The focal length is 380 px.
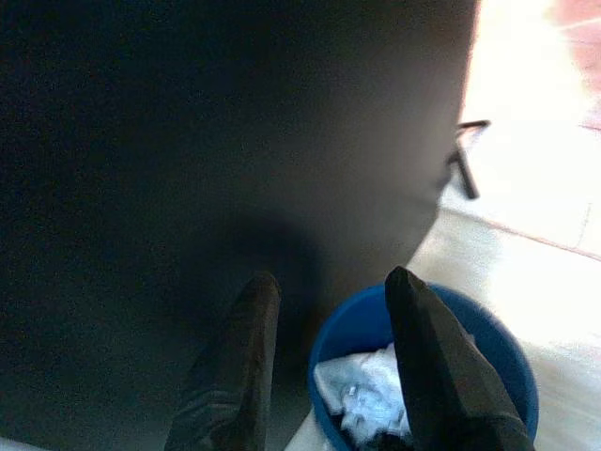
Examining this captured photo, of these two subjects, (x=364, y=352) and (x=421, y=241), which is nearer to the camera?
(x=364, y=352)

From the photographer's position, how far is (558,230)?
35.26 inches

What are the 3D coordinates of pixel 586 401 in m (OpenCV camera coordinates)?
(0.486, 0.308, 0.657)

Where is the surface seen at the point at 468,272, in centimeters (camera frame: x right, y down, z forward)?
(36.5, 10.8, 85.5)

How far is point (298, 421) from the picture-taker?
637mm

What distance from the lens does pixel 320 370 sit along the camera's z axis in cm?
51.6

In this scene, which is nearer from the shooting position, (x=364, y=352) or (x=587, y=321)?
(x=364, y=352)

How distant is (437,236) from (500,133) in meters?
0.456

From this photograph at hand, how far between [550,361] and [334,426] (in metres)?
0.476

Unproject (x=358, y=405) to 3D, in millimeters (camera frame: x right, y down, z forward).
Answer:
(69, 237, 496)

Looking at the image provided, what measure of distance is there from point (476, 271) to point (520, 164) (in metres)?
0.392

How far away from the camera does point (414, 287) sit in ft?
0.296

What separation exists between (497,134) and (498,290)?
54.9 centimetres

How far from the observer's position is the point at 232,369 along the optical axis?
0.067 meters

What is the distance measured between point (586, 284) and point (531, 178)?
327 mm

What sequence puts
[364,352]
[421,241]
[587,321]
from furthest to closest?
[421,241]
[587,321]
[364,352]

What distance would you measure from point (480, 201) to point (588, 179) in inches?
11.32

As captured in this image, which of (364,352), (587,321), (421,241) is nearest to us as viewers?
(364,352)

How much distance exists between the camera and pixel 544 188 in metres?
0.983

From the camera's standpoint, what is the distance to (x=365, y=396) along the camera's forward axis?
0.499m

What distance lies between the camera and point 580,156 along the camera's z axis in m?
1.039

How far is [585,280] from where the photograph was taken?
80.7 cm
